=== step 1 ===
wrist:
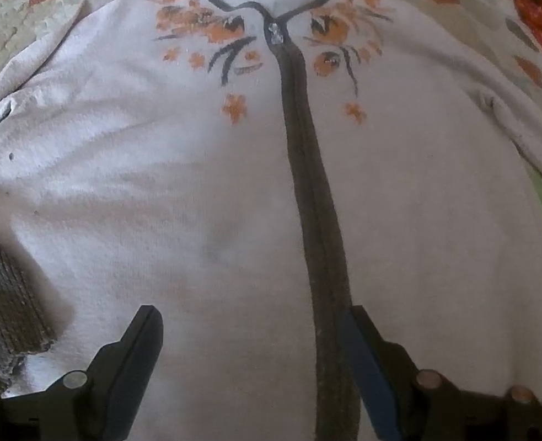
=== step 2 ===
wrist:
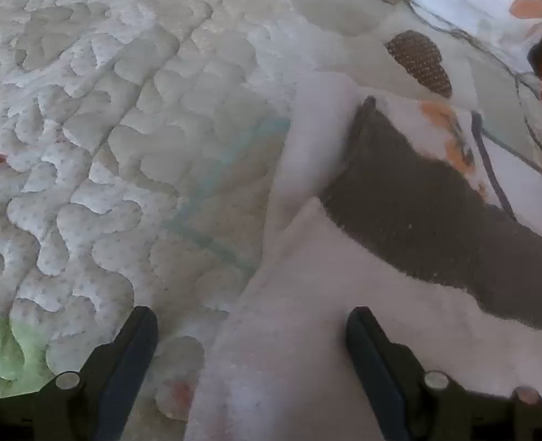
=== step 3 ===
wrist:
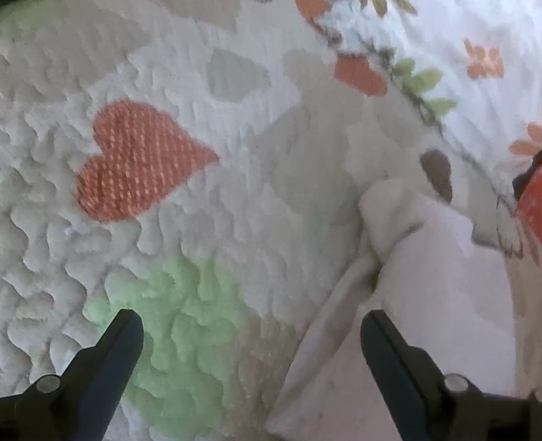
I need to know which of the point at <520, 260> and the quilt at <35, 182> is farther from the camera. The point at <520, 260>.
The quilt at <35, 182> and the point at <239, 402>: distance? Approx. 16.6 cm.
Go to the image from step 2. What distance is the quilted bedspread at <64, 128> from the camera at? Approx. 13.4 cm.
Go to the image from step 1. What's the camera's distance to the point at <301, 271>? Approx. 16.7 cm.
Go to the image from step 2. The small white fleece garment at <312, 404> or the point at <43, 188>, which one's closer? The small white fleece garment at <312, 404>.
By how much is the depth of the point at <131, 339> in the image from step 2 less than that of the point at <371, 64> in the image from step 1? 16.5 cm.
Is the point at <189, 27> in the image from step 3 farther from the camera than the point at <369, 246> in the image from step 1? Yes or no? Yes.
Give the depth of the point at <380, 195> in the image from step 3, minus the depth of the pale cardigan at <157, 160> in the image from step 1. 9.9 cm.
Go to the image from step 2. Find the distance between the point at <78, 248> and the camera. Approx. 12.0 cm.
